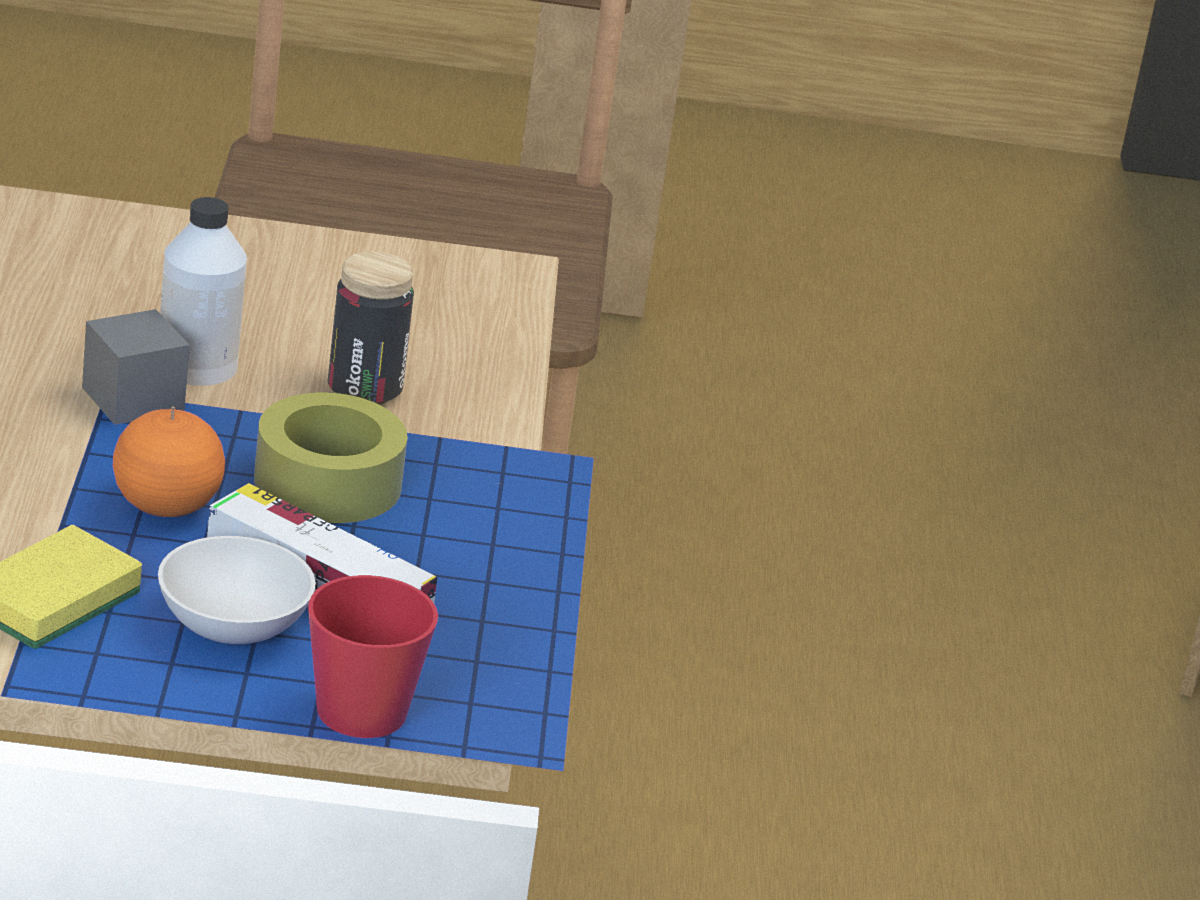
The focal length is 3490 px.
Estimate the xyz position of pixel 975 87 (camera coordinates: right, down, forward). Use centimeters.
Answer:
(57.1, -55.2, 531.6)

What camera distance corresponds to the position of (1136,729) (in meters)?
4.022

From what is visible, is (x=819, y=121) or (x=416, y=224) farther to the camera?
(x=819, y=121)

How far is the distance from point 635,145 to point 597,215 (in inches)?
25.92

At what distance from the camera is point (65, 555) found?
99.48 inches

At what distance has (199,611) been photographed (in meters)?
2.528

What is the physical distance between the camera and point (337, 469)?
2.636 metres

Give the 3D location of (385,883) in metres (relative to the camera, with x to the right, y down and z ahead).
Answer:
(-0.126, 0.255, 2.053)

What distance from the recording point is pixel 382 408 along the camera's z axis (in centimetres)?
272.2

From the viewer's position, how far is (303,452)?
2651mm

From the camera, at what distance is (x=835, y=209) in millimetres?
5084

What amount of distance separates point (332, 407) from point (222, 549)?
8.16 inches

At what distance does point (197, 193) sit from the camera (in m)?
4.870

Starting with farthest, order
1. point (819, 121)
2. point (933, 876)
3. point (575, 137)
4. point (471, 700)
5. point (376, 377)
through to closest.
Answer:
point (819, 121), point (575, 137), point (933, 876), point (376, 377), point (471, 700)

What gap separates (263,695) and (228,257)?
1.495 feet

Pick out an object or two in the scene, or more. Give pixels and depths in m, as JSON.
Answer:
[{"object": "jar", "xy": [371, 327], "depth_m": 2.776}, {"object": "sponge", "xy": [63, 585], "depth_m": 2.493}]

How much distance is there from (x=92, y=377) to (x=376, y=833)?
82.7 centimetres
